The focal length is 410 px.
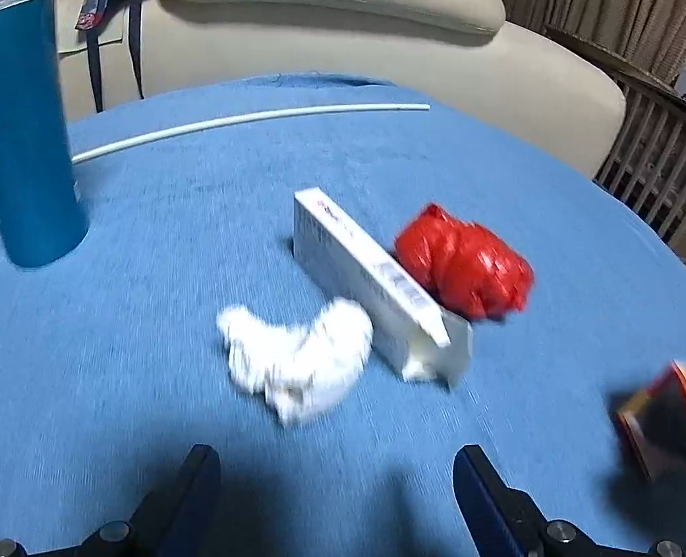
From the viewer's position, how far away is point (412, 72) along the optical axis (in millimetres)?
580

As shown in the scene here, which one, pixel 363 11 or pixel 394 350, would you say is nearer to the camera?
pixel 394 350

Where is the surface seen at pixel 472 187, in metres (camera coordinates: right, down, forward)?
(0.123, -0.090, 0.372)

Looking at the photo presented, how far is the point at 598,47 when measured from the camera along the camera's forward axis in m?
1.579

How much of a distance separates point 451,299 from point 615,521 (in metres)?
0.152

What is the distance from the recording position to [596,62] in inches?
66.76

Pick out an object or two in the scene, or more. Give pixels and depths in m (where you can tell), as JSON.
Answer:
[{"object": "white rod", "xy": [273, 113], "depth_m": 0.424}, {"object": "bottle", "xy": [12, 112]}, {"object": "white carton", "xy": [375, 284], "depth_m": 0.175}, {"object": "red bag", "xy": [464, 270], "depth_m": 0.210}, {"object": "tissue wad", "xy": [299, 356], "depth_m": 0.144}]

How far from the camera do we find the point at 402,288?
0.170 meters

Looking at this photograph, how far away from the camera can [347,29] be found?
524 mm

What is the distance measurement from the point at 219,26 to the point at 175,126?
0.236 meters

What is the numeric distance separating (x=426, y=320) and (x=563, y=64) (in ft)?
2.325

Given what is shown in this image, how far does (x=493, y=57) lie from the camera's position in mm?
570

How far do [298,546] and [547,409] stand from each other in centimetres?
14.7

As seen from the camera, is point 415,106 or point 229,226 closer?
point 229,226

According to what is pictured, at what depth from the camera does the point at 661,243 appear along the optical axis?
1.395ft

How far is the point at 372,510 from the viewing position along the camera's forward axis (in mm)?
138

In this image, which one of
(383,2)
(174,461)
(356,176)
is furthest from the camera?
(383,2)

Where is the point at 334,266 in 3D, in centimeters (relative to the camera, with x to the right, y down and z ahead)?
(-0.4, -0.6, 20.2)
